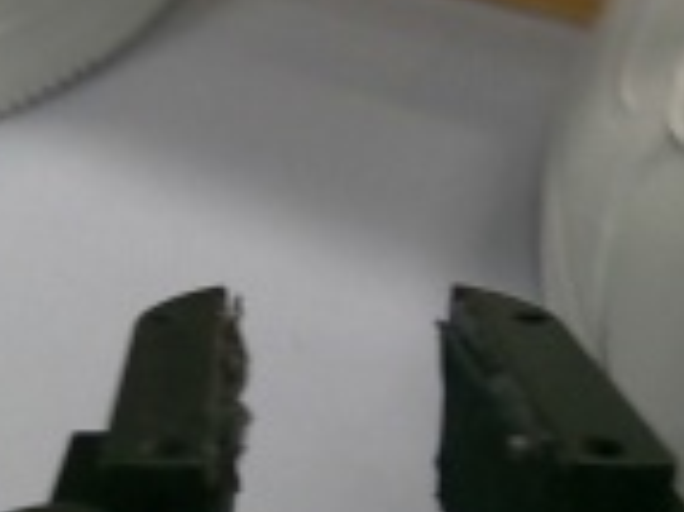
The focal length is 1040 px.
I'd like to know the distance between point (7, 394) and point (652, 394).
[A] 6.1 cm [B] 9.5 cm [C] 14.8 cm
C

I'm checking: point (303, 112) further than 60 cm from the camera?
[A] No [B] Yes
A

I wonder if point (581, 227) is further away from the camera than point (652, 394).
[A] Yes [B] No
A

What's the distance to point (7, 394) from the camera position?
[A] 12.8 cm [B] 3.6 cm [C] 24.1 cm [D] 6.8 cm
C

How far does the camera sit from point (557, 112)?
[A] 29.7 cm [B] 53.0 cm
A

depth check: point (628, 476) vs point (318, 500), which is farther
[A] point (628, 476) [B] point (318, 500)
B

